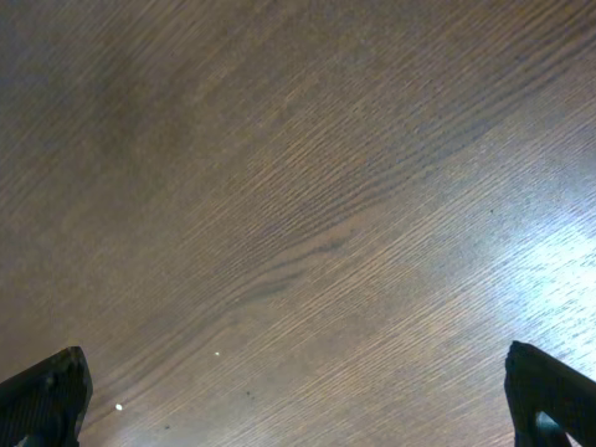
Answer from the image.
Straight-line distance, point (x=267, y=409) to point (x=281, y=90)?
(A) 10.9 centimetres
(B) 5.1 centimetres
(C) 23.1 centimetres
(C)
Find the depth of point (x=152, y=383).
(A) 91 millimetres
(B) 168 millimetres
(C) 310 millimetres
(C)
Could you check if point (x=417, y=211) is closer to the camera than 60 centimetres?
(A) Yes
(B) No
(A)
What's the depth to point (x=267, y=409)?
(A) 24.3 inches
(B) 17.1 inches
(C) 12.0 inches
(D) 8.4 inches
(C)
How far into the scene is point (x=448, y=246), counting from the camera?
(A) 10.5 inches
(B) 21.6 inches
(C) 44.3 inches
(A)
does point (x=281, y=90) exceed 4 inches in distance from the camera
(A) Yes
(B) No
(A)
